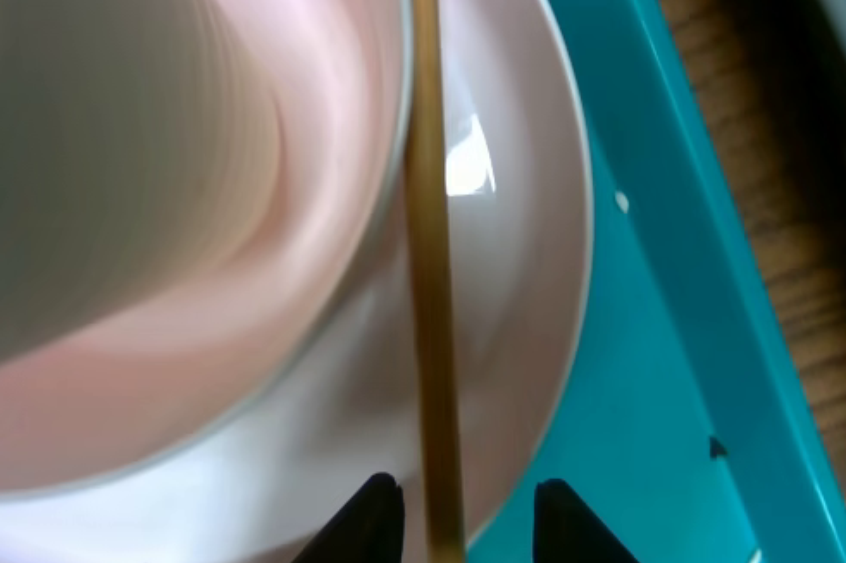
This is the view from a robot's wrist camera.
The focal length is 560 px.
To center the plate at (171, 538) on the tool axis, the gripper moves 67 millimetres left and 31 millimetres down.
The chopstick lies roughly 64 millimetres from the fingertips.
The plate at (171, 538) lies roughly 76 millimetres from the fingertips.
